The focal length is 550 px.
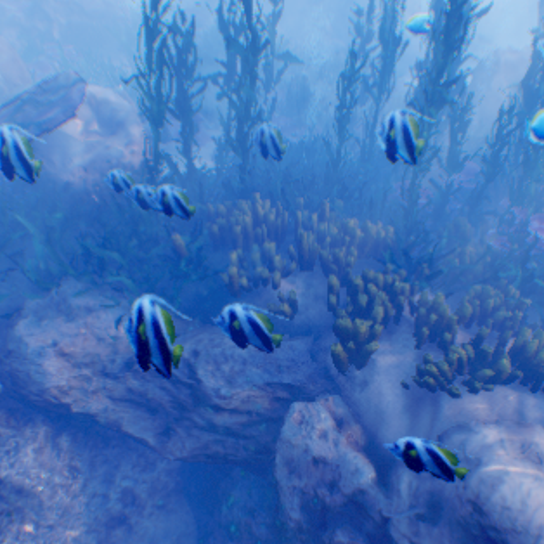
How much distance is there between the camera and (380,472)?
7.38m

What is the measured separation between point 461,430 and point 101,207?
8.37 metres

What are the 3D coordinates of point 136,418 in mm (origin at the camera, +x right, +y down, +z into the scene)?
(-2087, 2290, 8389)

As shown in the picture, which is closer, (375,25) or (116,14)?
(116,14)

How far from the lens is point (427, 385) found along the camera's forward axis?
7.27m

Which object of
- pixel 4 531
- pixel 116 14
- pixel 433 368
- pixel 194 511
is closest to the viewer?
pixel 433 368

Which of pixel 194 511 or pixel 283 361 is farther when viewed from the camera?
pixel 194 511

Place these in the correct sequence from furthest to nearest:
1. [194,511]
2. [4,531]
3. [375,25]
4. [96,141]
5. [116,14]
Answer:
[375,25] → [116,14] → [96,141] → [194,511] → [4,531]

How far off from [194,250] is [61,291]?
2.44m

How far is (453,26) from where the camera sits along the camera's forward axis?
31.2 ft

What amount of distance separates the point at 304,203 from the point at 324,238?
4.96 feet

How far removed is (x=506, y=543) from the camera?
5589 millimetres

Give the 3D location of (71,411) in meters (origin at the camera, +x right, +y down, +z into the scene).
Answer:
(-3.07, 2.19, 8.46)

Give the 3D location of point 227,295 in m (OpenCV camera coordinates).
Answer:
(-0.72, 0.46, 9.44)

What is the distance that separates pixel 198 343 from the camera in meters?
8.55

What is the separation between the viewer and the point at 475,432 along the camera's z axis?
6.78 meters

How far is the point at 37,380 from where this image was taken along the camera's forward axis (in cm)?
821

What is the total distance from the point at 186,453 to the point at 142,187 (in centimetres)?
380

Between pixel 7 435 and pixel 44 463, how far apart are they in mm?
670

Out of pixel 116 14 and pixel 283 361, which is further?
pixel 116 14

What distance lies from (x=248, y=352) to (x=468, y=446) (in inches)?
135

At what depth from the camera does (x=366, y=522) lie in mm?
6870

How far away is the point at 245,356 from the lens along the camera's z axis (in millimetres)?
8236
